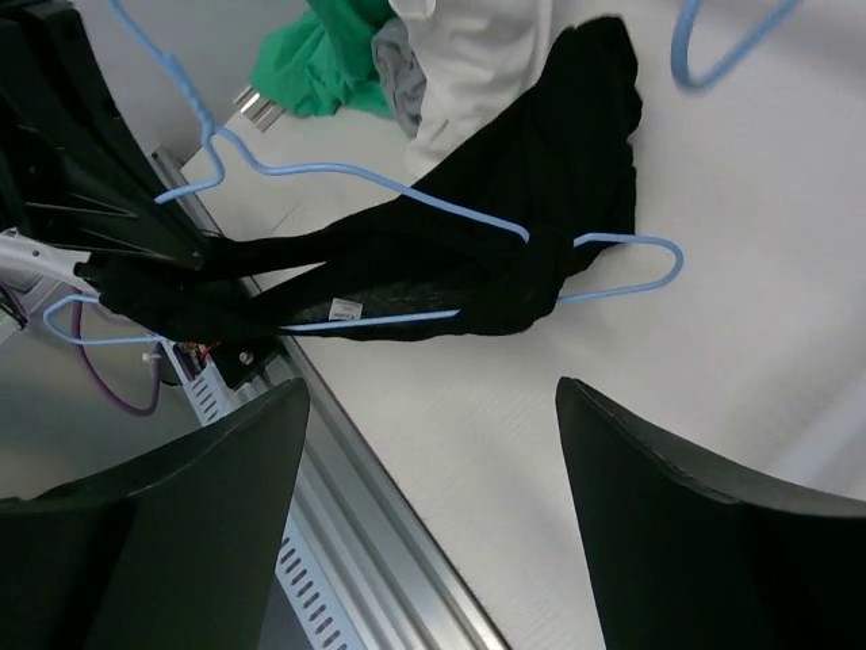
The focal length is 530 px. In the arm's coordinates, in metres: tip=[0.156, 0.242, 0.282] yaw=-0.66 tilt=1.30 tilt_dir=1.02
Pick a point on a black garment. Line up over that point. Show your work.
Black garment: pixel (548, 168)
Spot straight below the gripper: (572, 489)
Offset right in the picture ≈ 0.015 m, after correcting for the viewing angle (in raw pixels, the point is left of the landing spot)
Offset up in the picture ≈ 0.227 m
Picture right, in the arm's axes = (cos(yaw), sin(yaw)) = (cos(-0.66), sin(-0.66)) = (0.790, -0.613)
Picture up, in the arm's axes = (-sin(yaw), cos(yaw)) = (0.613, 0.790)
Move = offset right × picture right + offset up × picture up = 0.015 × (0.790, -0.613) + 0.227 × (0.613, 0.790) = (0.151, 0.170) m
New position = tip + move = (0.156, 0.242) + (0.151, 0.170) = (0.307, 0.412) m
Length of the move = √(0.151² + 0.170²) = 0.227 m
Already lined up (within 0.02 m)? 0.227 ≥ 0.02, so no
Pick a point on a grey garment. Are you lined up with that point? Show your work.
Grey garment: pixel (401, 75)
Spot straight below the gripper: (572, 489)
Offset right in the picture ≈ -0.112 m
Offset up in the picture ≈ 0.378 m
Picture right, in the arm's axes = (cos(yaw), sin(yaw)) = (cos(-0.66), sin(-0.66)) = (0.790, -0.613)
Picture up, in the arm's axes = (-sin(yaw), cos(yaw)) = (0.613, 0.790)
Move = offset right × picture right + offset up × picture up = -0.112 × (0.790, -0.613) + 0.378 × (0.613, 0.790) = (0.143, 0.367) m
New position = tip + move = (0.156, 0.242) + (0.143, 0.367) = (0.299, 0.609) m
Length of the move = √(0.143² + 0.367²) = 0.394 m
Lined up (within 0.02 m)? 0.394 ≥ 0.02, so no
